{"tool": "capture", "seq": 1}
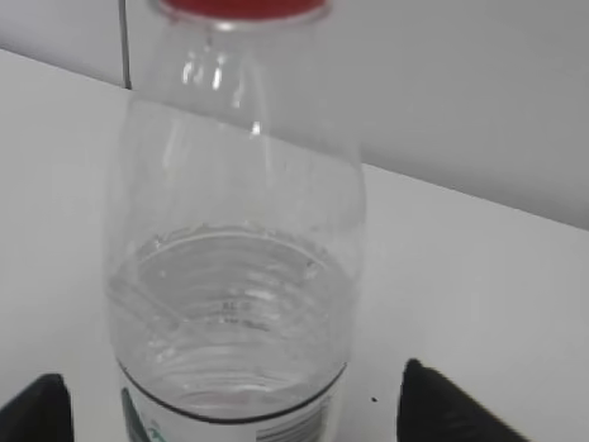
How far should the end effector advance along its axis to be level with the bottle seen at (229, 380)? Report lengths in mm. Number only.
14

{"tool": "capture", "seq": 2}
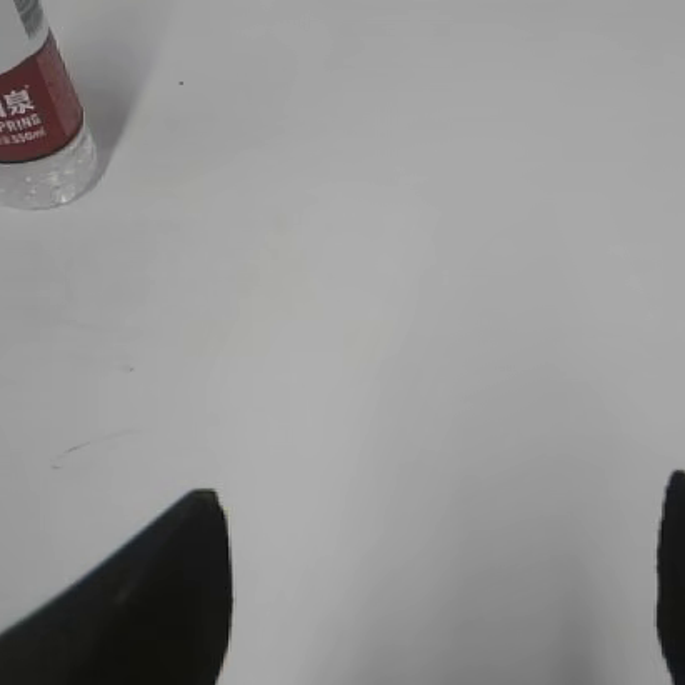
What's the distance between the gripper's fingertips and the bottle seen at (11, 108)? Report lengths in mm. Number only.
341

